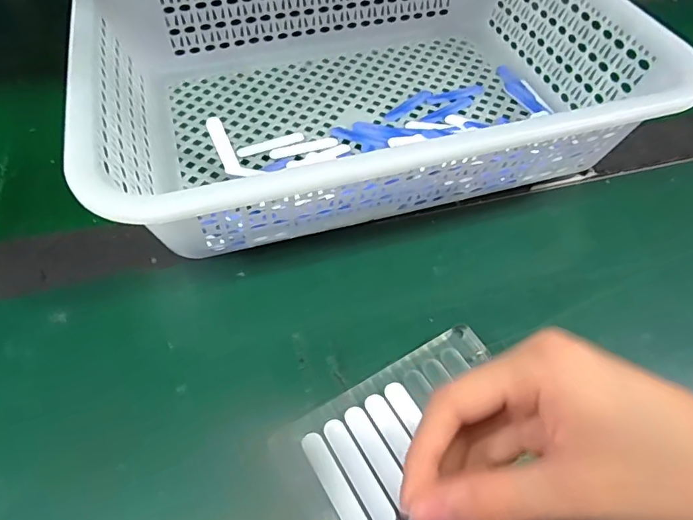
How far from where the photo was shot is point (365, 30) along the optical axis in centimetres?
43.0

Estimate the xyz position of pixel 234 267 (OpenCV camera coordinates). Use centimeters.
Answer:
(-6.9, 0.4, 28.7)

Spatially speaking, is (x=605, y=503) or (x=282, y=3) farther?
(x=282, y=3)

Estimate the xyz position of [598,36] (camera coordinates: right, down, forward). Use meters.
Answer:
(0.176, -0.158, 0.341)

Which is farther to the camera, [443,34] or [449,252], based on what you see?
[443,34]

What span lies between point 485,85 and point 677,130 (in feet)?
0.478

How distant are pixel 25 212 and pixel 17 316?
0.264 feet

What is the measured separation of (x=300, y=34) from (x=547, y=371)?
36.6cm

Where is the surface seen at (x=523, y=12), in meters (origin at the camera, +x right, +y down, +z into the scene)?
(0.147, -0.207, 0.400)

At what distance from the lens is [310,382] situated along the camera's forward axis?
0.828 ft

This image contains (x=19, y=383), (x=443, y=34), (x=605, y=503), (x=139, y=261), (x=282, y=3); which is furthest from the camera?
(x=443, y=34)

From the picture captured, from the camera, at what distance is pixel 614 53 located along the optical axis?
0.331 meters

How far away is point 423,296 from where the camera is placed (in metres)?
0.286

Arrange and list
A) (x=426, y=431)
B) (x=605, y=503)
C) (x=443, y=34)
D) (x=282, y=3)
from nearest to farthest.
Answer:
(x=605, y=503) < (x=426, y=431) < (x=282, y=3) < (x=443, y=34)

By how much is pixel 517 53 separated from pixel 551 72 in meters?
0.042

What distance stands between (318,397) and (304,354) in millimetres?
26

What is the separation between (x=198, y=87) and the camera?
38.9 cm

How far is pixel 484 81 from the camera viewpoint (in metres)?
0.406

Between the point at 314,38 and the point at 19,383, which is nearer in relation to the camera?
the point at 19,383

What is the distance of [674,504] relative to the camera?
0.455ft

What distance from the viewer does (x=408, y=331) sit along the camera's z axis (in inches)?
10.71

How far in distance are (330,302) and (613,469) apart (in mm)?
167

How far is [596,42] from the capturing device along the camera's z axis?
0.343m
